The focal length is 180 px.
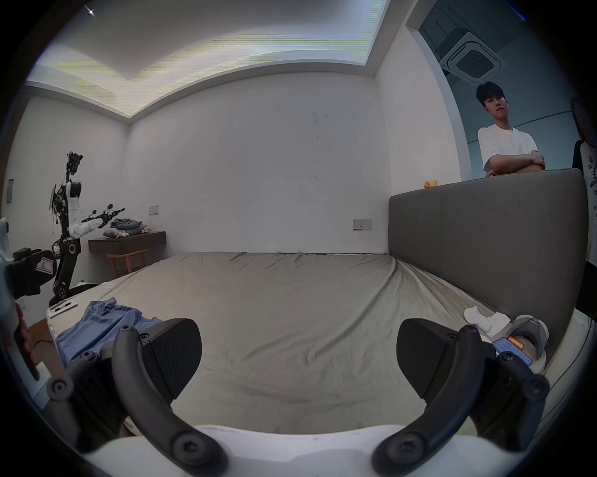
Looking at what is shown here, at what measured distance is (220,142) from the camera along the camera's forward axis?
4.443 ft

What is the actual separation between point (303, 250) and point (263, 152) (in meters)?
0.894

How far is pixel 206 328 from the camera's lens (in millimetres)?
458

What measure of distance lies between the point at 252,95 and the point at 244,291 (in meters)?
1.685

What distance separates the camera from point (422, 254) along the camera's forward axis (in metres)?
0.944

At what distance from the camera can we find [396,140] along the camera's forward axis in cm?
117.8

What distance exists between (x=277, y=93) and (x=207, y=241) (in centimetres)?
152.1

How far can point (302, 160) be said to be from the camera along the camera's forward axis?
53.32 inches

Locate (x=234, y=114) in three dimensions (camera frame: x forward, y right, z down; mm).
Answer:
(1311, -591, -1160)

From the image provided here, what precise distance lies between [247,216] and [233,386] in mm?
1305

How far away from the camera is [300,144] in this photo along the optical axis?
133.4 centimetres

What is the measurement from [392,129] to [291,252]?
138.3cm

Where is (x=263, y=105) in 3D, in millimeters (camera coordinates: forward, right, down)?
(1292, -315, -1213)

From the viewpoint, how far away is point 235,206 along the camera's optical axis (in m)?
1.427

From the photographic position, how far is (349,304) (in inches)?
24.24

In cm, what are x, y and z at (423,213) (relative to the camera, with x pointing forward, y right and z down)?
(92.7, 78.5, -16.0)

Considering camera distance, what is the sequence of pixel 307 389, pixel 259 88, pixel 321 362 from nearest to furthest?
pixel 307 389, pixel 321 362, pixel 259 88

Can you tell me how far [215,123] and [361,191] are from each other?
1.478m

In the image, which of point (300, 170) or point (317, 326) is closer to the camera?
point (317, 326)

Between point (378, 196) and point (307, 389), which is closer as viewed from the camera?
point (307, 389)

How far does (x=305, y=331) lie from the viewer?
46.7cm

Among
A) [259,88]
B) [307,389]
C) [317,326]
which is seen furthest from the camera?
[259,88]
